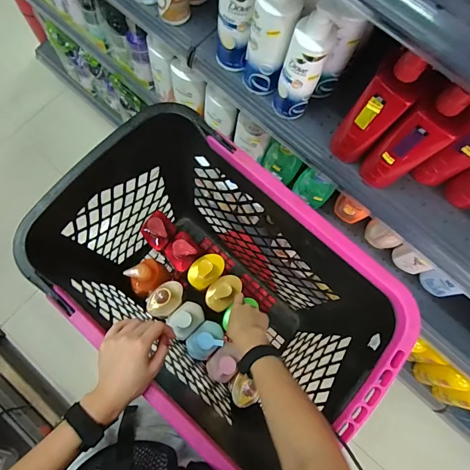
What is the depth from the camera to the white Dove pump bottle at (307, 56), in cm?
59.8
